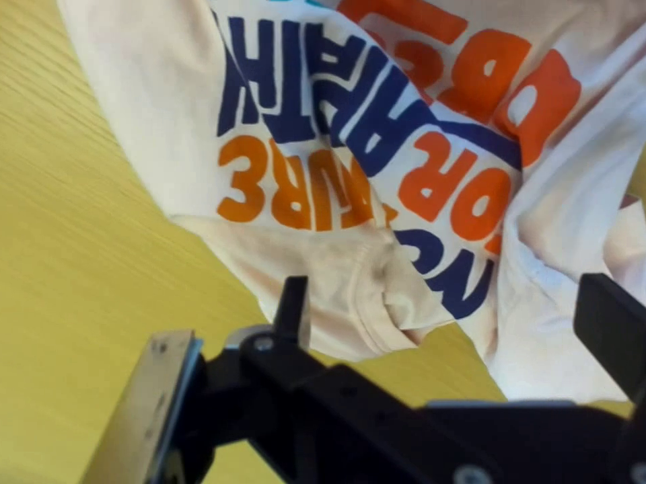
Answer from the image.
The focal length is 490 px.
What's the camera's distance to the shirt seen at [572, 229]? 213 millimetres
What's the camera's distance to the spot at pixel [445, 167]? 216 millimetres
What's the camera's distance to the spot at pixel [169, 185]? 254 millimetres
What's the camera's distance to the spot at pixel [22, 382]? 398 millimetres
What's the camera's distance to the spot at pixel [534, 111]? 217 millimetres
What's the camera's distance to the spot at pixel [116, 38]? 237 millimetres
